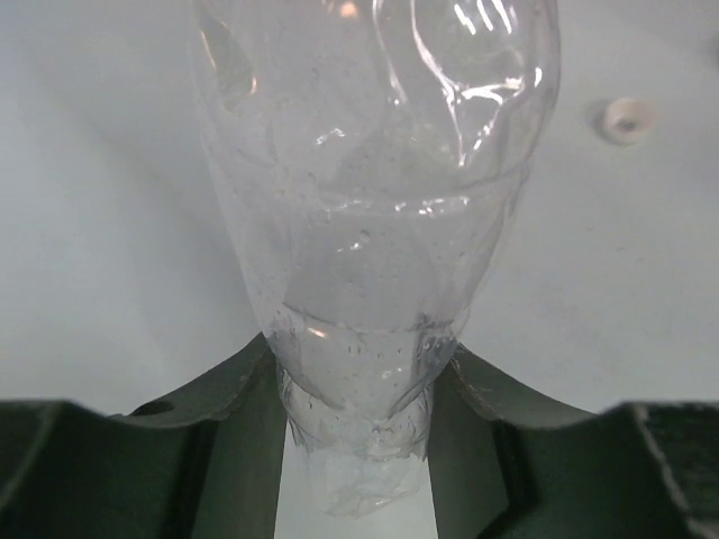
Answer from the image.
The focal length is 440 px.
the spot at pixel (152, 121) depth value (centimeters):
34.4
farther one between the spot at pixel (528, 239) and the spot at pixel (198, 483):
spot at pixel (528, 239)
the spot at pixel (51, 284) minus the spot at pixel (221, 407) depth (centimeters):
22.4
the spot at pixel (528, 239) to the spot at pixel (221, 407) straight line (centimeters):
24.6
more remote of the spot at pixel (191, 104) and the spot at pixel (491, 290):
spot at pixel (191, 104)
